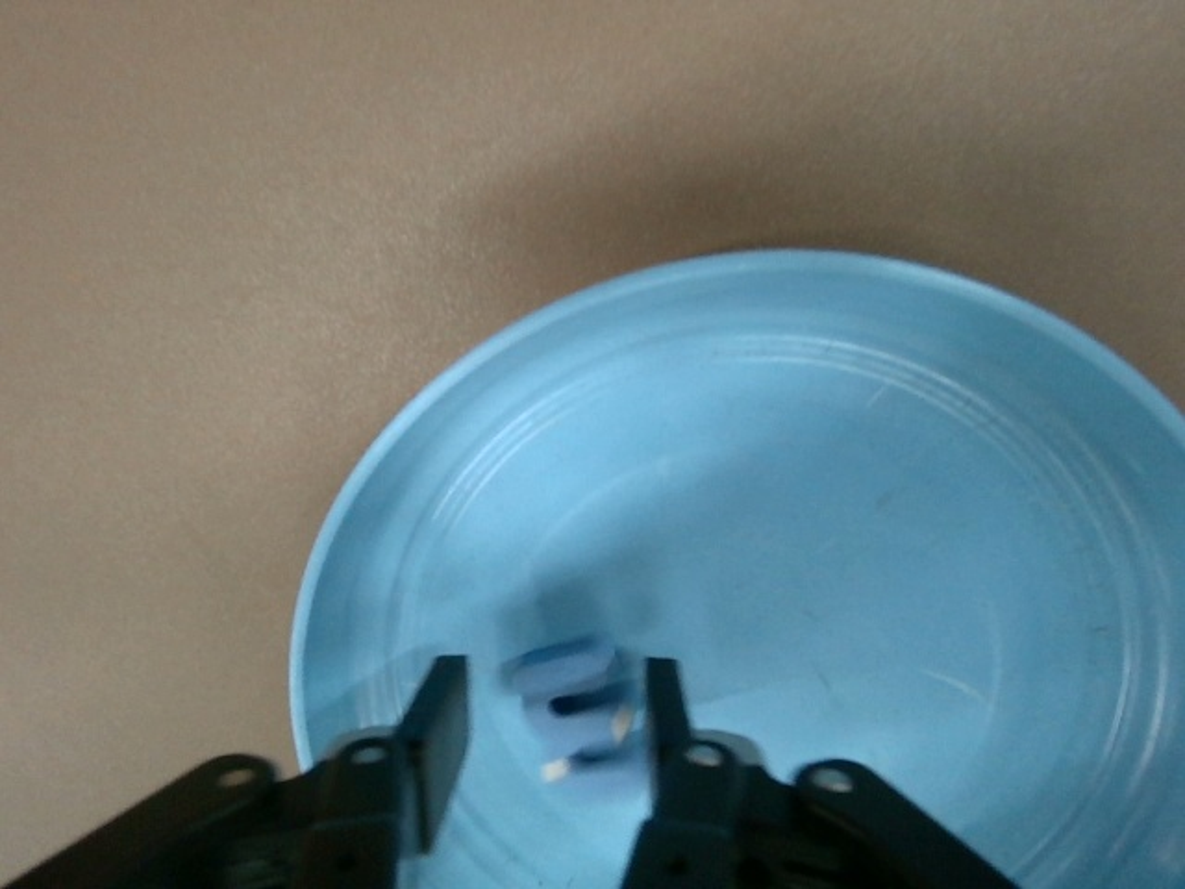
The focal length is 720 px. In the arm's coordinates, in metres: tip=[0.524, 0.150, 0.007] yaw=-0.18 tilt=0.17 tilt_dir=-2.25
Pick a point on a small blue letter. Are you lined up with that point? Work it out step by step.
Small blue letter: at (571, 704)
Going straight down, the gripper lands at: (555, 715)
Offset right in the image ~ 0.004 m
Offset up in the image ~ 0.002 m
Image right, in the arm's axes = (cos(yaw), sin(yaw)) = (cos(-0.18), sin(-0.18)) = (0.984, -0.179)
Image up, in the arm's axes = (-sin(yaw), cos(yaw)) = (0.179, 0.984)
Move = offset right * image right + offset up * image up = 0.004 * (0.984, -0.179) + 0.002 * (0.179, 0.984) = (0.004, 0.001) m
Target = tip + move = (0.524, 0.150) + (0.004, 0.001) = (0.528, 0.151) m
Length of the move = sqrt(0.004**2 + 0.001**2) = 0.004 m
Lined up (within 0.02 m)? 0.004 < 0.02, so yes
